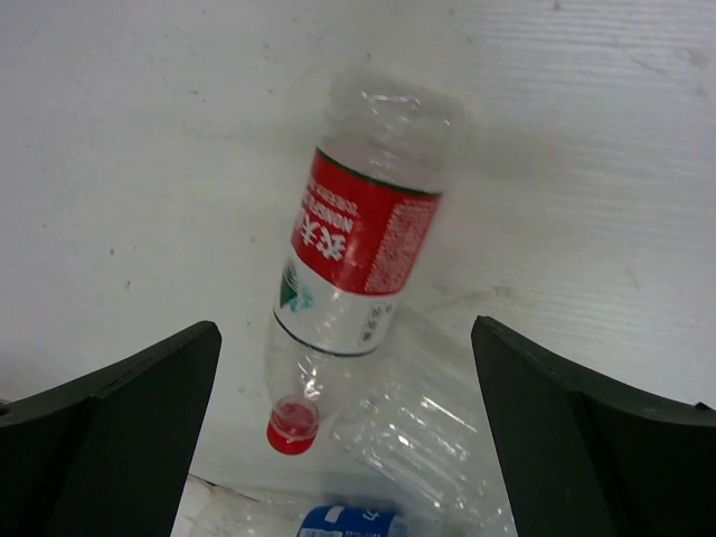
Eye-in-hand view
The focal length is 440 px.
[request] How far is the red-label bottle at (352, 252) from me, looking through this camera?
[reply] 19.5 centimeters
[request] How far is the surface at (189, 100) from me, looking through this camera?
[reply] 26.7 centimeters
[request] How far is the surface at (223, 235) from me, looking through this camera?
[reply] 29.5 centimeters
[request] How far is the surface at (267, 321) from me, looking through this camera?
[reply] 30.7 centimeters
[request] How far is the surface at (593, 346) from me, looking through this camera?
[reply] 23.6 centimeters
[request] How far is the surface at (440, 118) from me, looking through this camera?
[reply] 22.3 centimeters
